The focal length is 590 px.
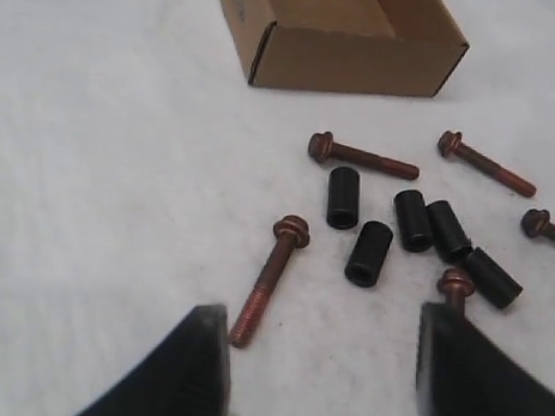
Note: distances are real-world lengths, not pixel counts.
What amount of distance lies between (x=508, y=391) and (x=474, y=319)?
0.257 m

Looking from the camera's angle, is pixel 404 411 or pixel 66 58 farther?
pixel 66 58

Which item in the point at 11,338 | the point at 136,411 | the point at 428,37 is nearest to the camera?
the point at 136,411

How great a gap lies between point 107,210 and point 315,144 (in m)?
0.127

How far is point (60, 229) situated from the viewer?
28.3 cm

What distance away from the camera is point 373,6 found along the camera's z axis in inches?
18.75

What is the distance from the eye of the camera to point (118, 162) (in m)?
0.319

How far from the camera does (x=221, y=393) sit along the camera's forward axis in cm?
11.3

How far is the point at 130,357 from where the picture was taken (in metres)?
0.256

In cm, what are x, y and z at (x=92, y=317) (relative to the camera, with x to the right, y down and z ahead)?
(-7.8, 4.6, 26.2)

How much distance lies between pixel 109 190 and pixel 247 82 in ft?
0.419

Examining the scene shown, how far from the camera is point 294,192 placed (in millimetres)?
342

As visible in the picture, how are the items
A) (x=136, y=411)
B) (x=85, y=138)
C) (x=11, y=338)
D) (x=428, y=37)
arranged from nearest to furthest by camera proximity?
(x=136, y=411), (x=11, y=338), (x=85, y=138), (x=428, y=37)

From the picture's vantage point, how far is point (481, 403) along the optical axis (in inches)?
3.21

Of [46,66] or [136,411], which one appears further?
[46,66]

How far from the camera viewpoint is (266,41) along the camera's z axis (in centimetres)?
35.4

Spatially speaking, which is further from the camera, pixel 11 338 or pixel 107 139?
pixel 107 139

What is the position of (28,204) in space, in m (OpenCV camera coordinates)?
(-0.116, -0.002, 0.288)

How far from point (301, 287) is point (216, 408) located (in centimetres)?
19.5

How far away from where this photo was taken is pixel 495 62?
507 mm

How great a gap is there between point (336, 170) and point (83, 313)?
15.9 centimetres

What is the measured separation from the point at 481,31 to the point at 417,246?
0.288 meters

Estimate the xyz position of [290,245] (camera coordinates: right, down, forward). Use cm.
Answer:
(0.7, 1.9, 30.8)
